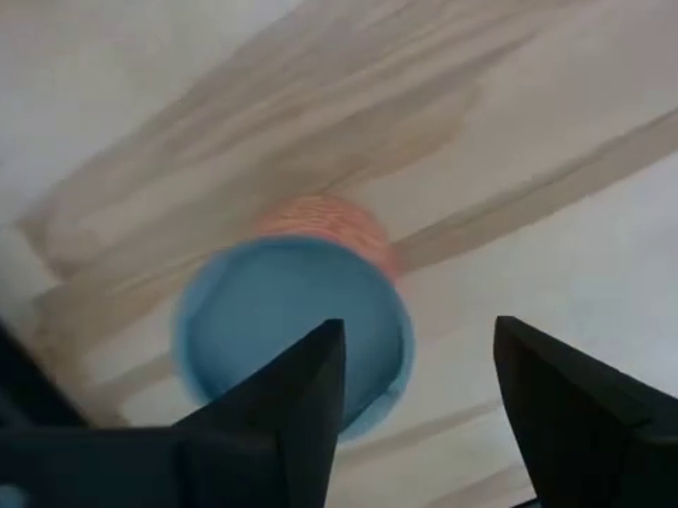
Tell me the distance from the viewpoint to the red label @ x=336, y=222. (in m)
0.164 meters.
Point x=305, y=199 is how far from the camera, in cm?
17.1 centimeters.
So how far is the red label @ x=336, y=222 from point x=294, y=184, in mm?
22 millimeters.
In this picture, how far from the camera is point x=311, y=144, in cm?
16.5 centimeters.
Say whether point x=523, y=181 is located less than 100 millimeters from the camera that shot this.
Nope.
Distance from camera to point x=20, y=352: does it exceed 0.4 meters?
Nope.
